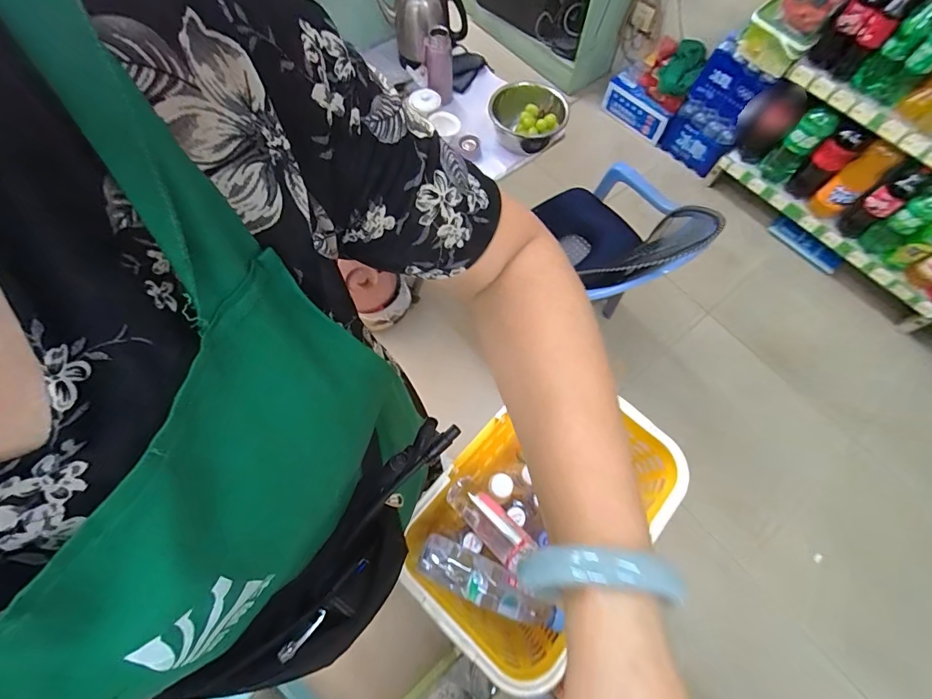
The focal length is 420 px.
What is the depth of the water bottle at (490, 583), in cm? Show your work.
Endpoints: (421, 551), (563, 625)
Physical span ≈ 24.5 cm
Span in the image = √((563 − 421)² + (625 − 551)²) = 160 px
Depth = focal length × physical span / span in the image = 420 × 24.5 / 160 = 64.3 cm
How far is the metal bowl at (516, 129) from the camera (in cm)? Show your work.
Endpoints: (488, 113), (569, 113)
Physical span ≈ 21.1 cm
Span in the image = 569 − 488 = 81 px
Depth = focal length × physical span / span in the image = 420 × 21.1 / 81 = 109.4 cm
